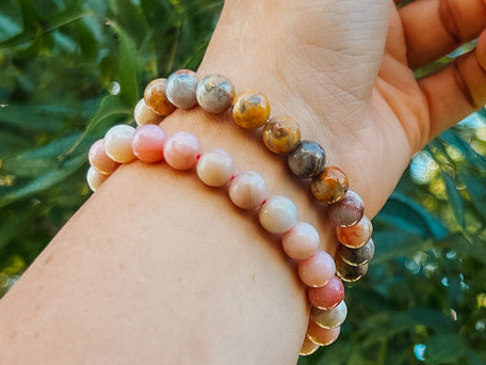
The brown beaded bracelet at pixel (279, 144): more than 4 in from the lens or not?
Yes.
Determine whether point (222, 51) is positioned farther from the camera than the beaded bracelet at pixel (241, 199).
Yes.
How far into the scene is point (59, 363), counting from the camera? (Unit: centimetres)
The camera is 21.6 cm from point (59, 363).
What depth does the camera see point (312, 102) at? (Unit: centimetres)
Close to 29.2 cm.
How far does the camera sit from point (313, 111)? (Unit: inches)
Around 11.5 in.
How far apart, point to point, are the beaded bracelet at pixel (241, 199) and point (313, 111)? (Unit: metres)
Close to 0.050 m.
